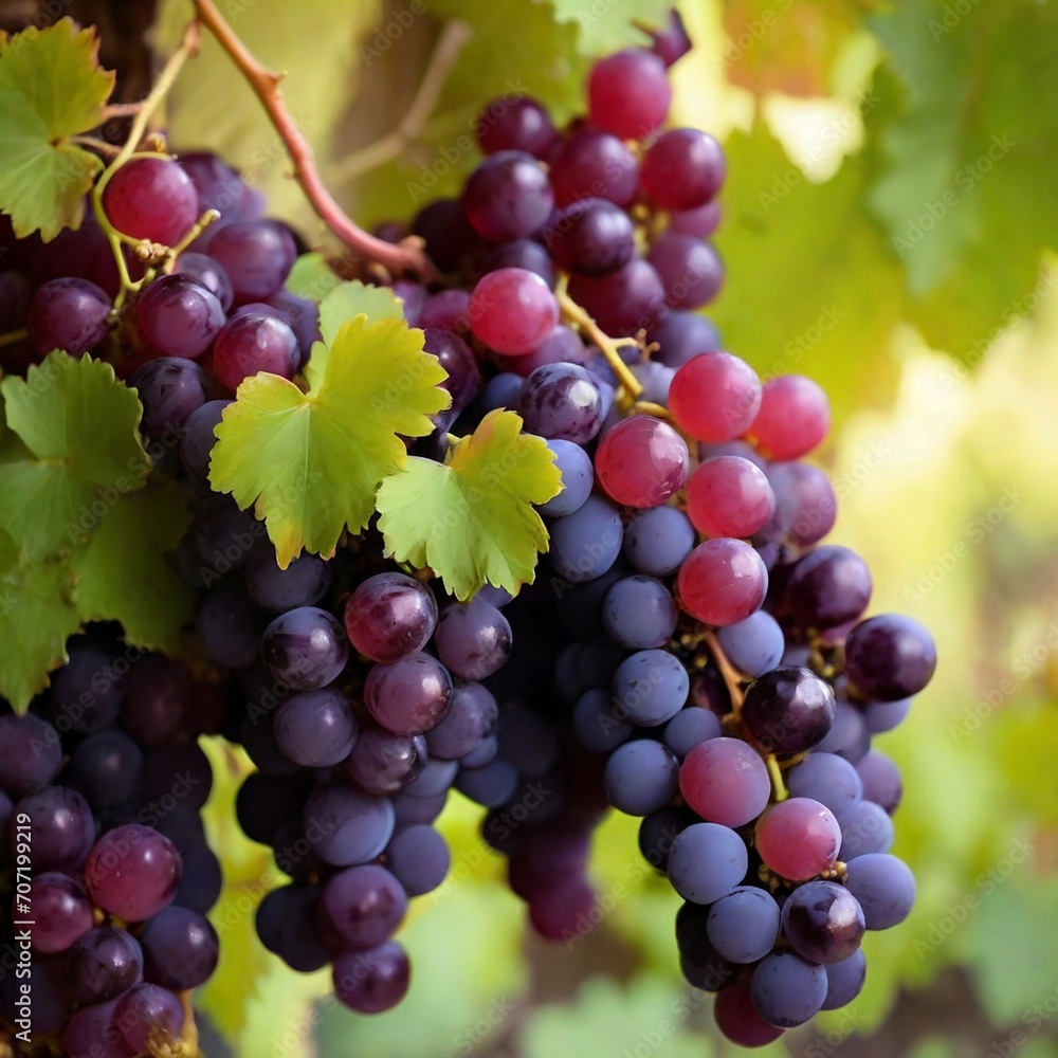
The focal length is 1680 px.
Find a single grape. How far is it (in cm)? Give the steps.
Pixel: (151, 200)
Edge pixels: (107, 183), (197, 218)
Size in pixels = sqrt((197 - 107)^2 + (218 - 183)^2) = 97 px
Real size ≈ 1.9 cm
Depth = focal length * real size / size in pixels = 1680 * 1.9 / 97 = 32.9 cm
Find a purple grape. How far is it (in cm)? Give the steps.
Pixel: (788, 710)
Edge pixels: (743, 719), (833, 700)
Size in pixels = sqrt((833 - 743)^2 + (719 - 700)^2) = 92 px
Real size ≈ 1.7 cm
Depth = focal length * real size / size in pixels = 1680 * 1.7 / 92 = 31.0 cm
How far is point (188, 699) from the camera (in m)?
0.342
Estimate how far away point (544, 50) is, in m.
0.435
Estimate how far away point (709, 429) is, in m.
0.327
